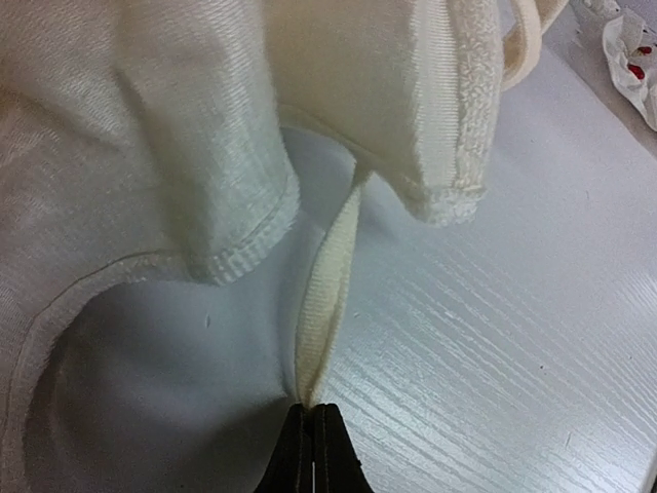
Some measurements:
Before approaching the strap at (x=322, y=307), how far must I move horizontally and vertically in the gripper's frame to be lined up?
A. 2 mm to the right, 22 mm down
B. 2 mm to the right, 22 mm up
B
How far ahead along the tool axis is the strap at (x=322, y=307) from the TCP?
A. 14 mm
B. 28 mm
B
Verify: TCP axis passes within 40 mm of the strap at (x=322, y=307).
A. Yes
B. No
A
